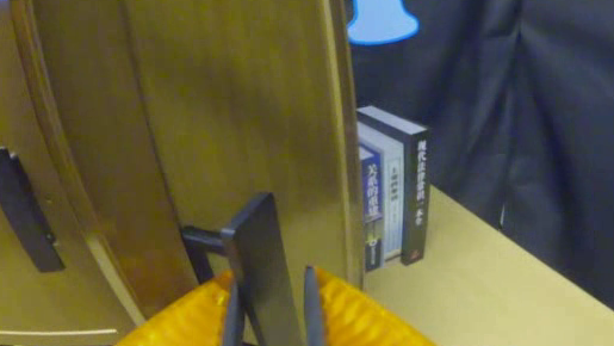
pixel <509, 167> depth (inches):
35.7
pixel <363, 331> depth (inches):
4.2
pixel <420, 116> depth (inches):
31.9
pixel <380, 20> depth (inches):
26.3
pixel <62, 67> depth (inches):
3.6
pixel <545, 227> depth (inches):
33.0
